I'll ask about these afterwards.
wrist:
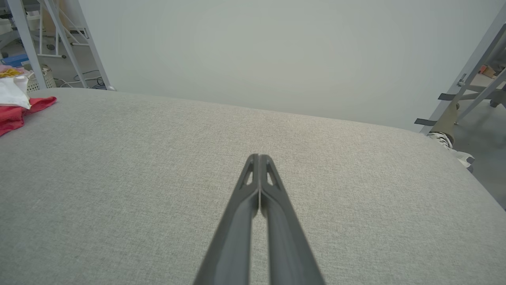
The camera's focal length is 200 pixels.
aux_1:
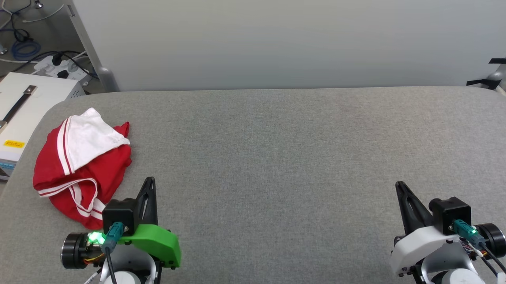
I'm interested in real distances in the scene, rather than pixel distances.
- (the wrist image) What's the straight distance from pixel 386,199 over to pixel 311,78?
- 17.0 inches.
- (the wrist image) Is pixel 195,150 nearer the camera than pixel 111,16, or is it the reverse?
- Pixel 195,150.
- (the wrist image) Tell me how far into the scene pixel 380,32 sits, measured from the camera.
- 19.2 inches.
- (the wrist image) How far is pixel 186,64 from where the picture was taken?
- 25.7 inches.
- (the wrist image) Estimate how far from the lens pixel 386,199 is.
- 10.4 inches.
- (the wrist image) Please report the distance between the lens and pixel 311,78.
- 23.5 inches.
